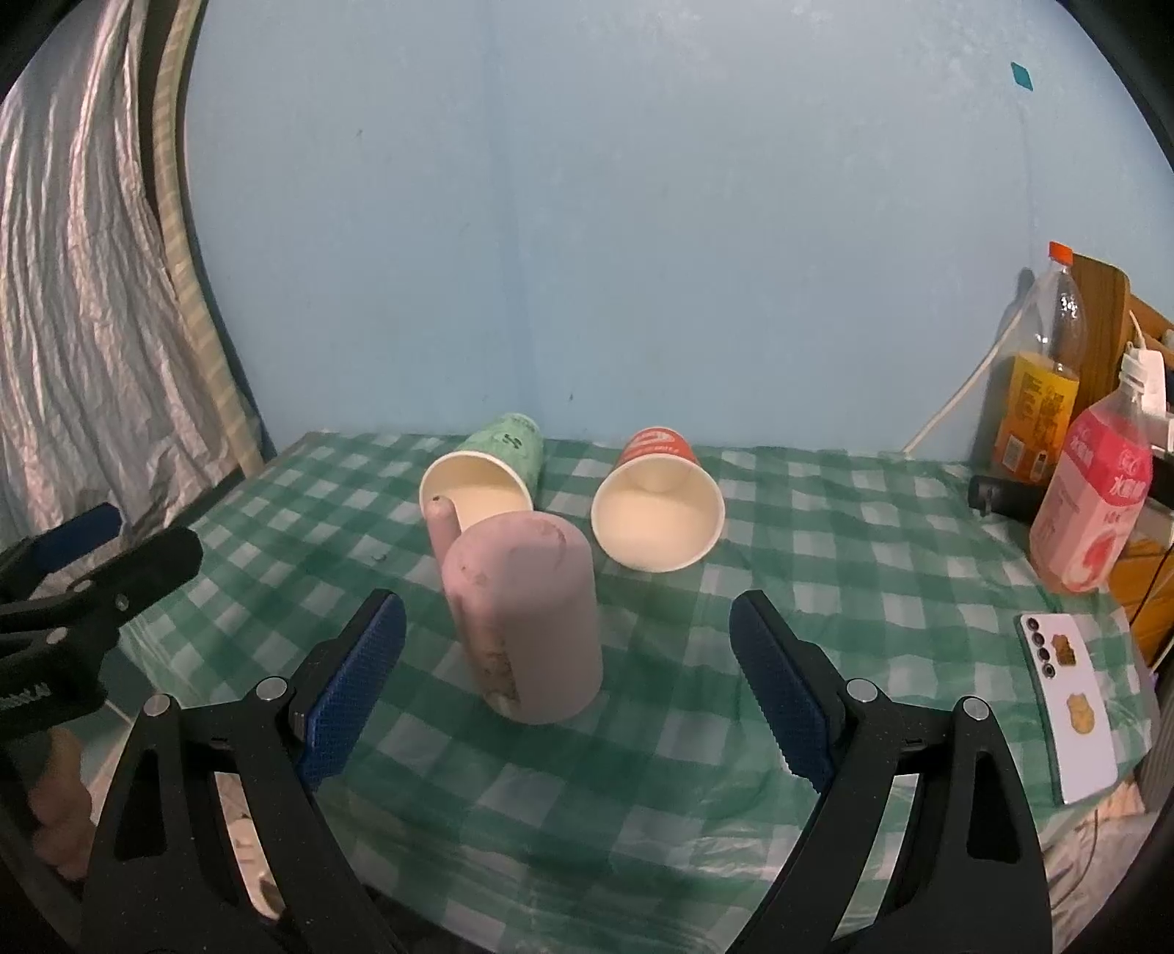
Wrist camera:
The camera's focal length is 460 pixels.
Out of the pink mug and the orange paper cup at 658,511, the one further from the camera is the orange paper cup.
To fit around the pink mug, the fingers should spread six centimetres.
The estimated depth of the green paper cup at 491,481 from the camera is thirty-six centimetres.
